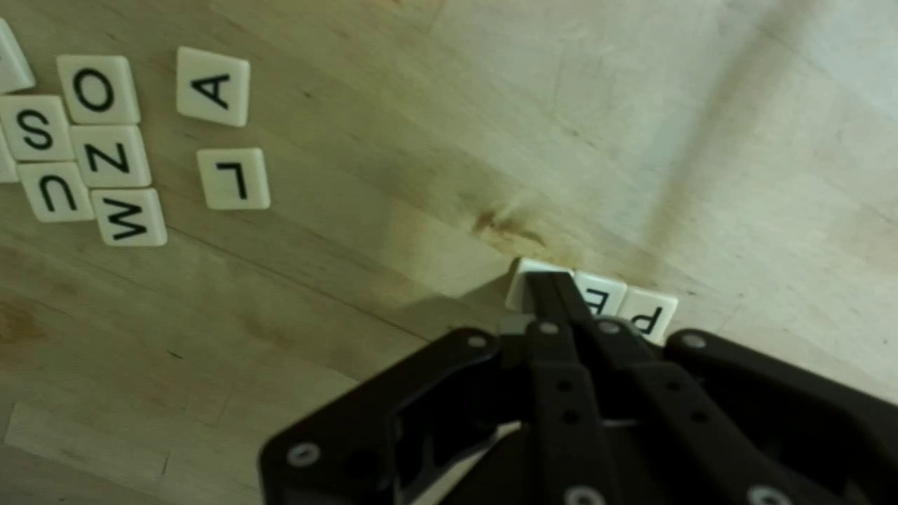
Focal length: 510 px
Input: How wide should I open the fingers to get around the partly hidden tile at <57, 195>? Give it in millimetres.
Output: approximately 19 mm
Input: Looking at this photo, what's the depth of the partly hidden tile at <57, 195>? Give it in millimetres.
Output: approximately 156 mm
